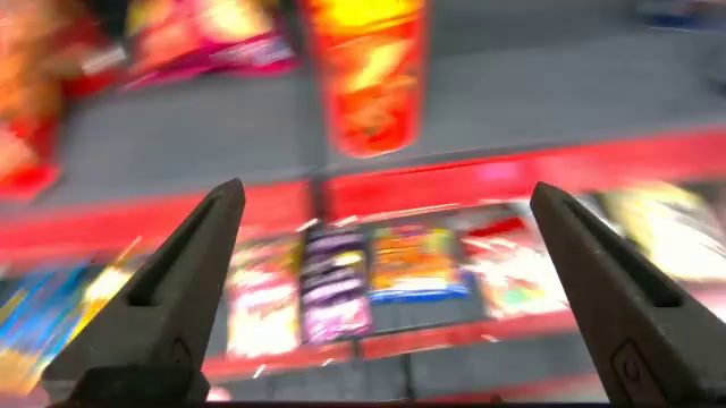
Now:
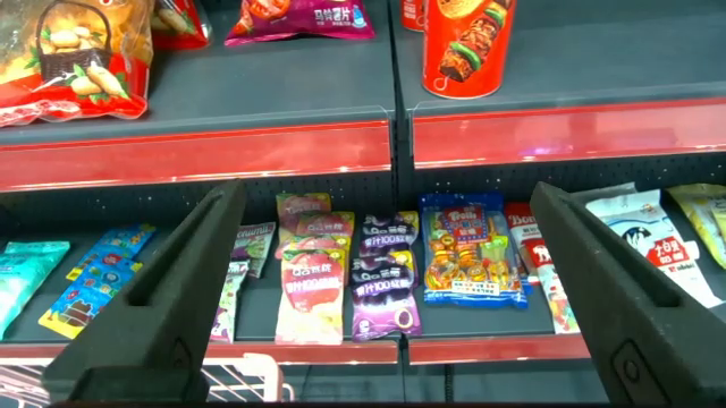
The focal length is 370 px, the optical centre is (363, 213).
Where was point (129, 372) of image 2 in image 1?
on the gripper
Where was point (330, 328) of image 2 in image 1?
[287, 334]
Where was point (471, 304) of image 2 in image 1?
[416, 298]
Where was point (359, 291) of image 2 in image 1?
[312, 295]
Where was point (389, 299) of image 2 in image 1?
[342, 301]
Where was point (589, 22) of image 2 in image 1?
[504, 47]
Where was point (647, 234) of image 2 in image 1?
hidden
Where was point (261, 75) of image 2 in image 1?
[177, 124]
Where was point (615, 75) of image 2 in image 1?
[521, 120]
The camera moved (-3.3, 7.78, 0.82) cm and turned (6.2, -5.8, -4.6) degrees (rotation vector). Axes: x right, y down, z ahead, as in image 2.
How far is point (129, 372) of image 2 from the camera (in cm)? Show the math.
In image 1: it moves with the camera, so can't triangulate
Depth ≈ 6.8 cm
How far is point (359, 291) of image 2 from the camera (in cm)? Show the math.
In image 1: (312, 295)
Lens distortion: small
Without the rotation = (312, 295) rotated by (-6.2, 5.8, 4.6) degrees = (341, 334)
Parallax in y = 334 - 291 = 43 px
Pixels from centre = 334 - 213 = 121 px
Depth = (focal length × move down - pixels from centre × move ahead) / parallax = (370 × 7.78 - 121 × 0.82) / 43 = (2878.6 - 99.22) / 43 = 2779.38 / 43 = 64.6 cm
